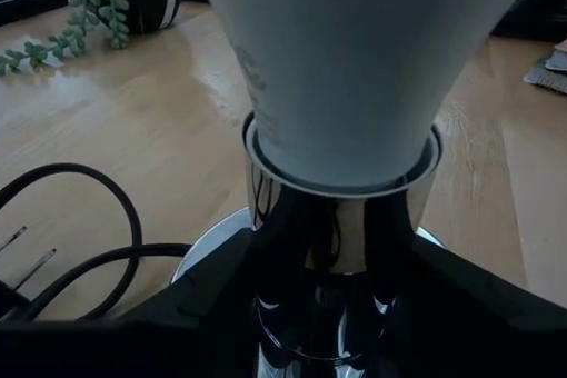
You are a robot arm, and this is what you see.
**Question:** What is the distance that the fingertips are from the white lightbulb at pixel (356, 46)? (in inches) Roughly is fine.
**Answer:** 3 inches.

